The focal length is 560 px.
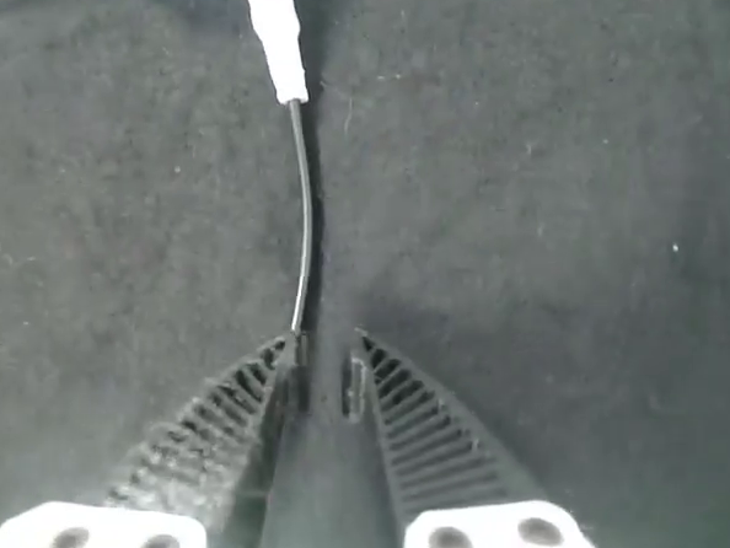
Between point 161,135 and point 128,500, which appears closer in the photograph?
point 128,500

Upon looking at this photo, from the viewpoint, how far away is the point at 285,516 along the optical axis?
0.136m

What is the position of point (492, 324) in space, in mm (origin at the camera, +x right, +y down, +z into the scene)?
(30, 12, 135)

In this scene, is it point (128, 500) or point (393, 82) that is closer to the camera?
point (128, 500)

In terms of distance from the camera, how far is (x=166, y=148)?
14.7cm

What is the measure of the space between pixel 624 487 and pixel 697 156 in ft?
0.255

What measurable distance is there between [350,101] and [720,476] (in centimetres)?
12.3

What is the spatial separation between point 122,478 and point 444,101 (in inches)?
4.28

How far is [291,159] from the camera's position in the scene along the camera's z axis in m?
0.143

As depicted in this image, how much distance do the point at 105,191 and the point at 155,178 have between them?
1.4 cm

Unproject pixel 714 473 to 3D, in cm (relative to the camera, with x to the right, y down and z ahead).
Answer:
(7.8, 4.5, 12.8)

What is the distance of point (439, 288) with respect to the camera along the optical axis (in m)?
0.137

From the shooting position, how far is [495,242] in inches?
5.35

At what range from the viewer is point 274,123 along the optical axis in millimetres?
144

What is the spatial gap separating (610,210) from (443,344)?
1.98 inches

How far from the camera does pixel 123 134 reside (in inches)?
5.84

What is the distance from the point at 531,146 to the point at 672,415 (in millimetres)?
70

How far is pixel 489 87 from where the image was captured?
139mm

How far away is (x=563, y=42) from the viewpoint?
5.42 inches

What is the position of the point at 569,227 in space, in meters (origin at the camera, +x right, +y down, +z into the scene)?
(0.049, -0.011, 0.135)

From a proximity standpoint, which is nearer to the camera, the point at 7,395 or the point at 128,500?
the point at 128,500
